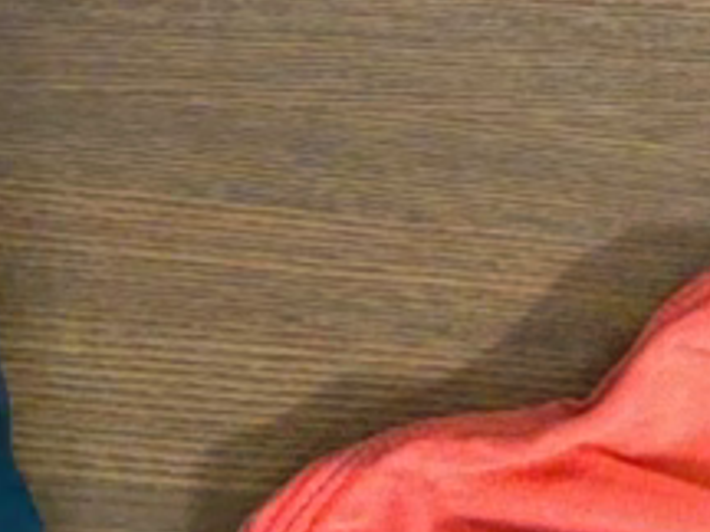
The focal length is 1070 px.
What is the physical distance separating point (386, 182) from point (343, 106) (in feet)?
0.067

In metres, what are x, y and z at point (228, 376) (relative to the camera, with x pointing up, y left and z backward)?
(-0.025, 0.028, -0.241)

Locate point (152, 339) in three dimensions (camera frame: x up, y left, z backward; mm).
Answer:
(-17, 45, -242)

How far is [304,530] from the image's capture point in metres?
0.227

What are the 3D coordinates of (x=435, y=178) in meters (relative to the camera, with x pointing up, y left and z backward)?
(0.020, -0.019, -0.252)

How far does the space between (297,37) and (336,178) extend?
0.035 meters

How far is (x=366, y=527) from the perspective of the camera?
228 mm

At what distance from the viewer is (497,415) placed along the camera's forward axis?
23.6cm

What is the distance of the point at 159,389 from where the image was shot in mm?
240

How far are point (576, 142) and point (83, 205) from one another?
11.5 centimetres

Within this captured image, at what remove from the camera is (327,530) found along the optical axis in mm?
227

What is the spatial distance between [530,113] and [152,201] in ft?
0.297

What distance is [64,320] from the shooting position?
9.54 inches

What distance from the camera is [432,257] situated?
249mm

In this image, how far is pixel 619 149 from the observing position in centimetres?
25.6

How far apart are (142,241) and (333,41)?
0.213 feet

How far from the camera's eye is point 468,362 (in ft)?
0.801
